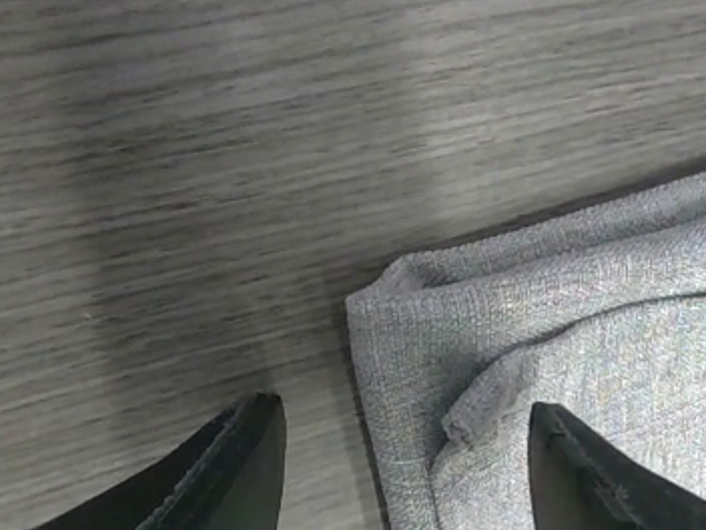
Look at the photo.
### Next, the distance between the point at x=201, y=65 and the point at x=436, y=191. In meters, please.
0.048

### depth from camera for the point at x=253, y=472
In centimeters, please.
11.6

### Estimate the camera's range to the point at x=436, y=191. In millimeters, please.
151

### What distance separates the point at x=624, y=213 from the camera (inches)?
6.3

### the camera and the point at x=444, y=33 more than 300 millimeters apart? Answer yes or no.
no

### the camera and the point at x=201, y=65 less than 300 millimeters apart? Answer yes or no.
yes

